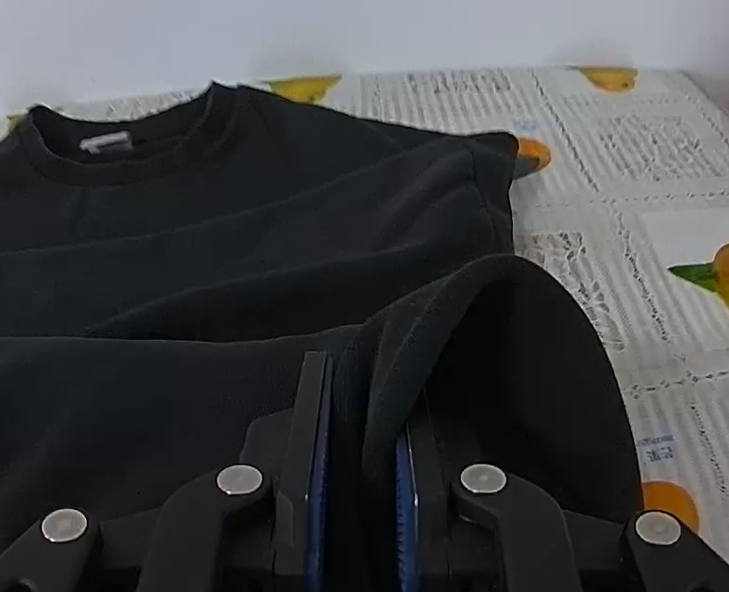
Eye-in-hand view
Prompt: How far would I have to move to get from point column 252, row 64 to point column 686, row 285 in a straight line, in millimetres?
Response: That's roughly 358mm.

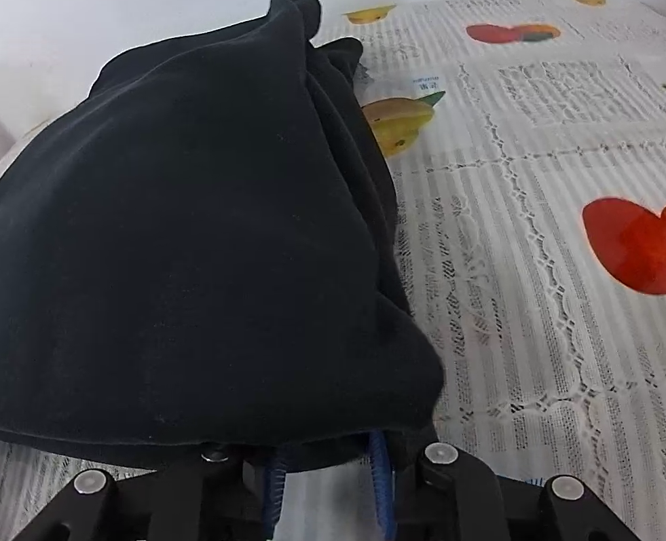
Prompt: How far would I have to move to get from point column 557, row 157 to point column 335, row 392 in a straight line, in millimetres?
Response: That's roughly 170mm.

